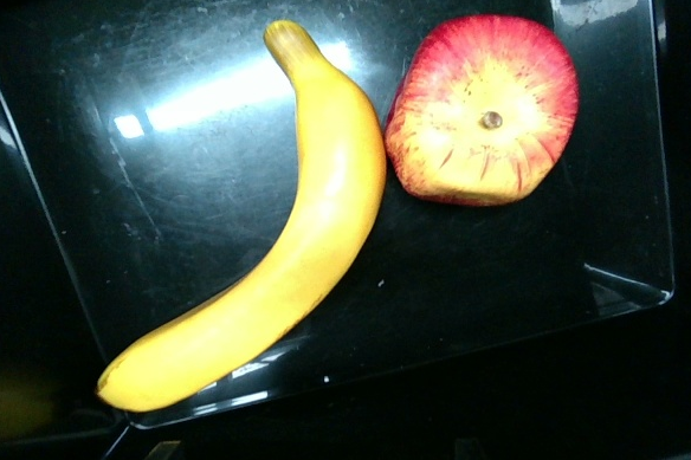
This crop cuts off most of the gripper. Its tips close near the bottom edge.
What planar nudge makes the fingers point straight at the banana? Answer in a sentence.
For a straight-on approach to the banana, shift the end effector 1.7 inches to the left and 1.4 inches up.

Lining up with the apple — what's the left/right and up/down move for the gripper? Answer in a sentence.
Centering the claw on the apple means moving it 2.2 inches to the right and 4.6 inches up.

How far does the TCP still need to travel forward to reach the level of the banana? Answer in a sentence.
Counting only the direction the gripper points, the banana is ahead of the jaw tips by 1.3 inches.

